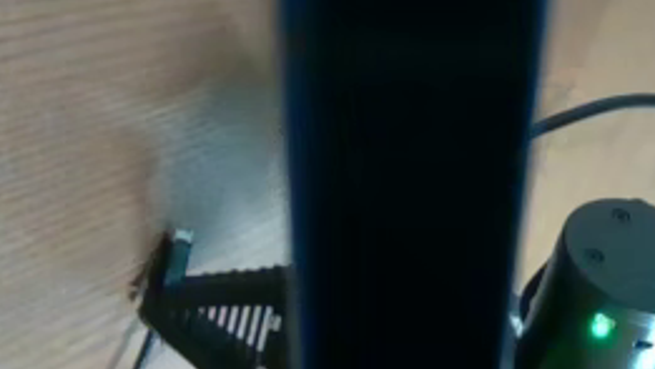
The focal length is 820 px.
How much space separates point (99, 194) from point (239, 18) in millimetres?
88

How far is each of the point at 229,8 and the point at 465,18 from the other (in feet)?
0.942

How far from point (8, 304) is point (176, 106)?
0.094 meters

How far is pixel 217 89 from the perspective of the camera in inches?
13.33

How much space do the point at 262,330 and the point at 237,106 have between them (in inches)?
3.80

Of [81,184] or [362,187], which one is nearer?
[362,187]

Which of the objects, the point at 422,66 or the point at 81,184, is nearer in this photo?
the point at 422,66

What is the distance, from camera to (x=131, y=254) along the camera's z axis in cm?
34.2

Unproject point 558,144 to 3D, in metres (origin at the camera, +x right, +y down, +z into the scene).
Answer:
(0.274, -0.048, 0.951)

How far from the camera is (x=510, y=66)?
45 mm

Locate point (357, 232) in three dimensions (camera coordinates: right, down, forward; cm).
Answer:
(0.2, 0.3, 5.0)

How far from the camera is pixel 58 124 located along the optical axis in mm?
274

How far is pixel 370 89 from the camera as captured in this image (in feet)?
0.153

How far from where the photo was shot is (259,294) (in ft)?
1.086

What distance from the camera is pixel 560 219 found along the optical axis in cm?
97.6

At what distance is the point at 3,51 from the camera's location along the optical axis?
0.793ft

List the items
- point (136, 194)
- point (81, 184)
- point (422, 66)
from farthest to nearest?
point (136, 194)
point (81, 184)
point (422, 66)

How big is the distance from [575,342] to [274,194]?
20.2cm

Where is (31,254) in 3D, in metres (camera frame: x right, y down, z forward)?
(-0.102, 0.025, 0.291)

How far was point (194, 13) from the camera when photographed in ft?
1.004

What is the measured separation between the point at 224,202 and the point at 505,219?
341mm

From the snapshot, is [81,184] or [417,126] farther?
[81,184]

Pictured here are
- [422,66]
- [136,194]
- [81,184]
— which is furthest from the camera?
[136,194]
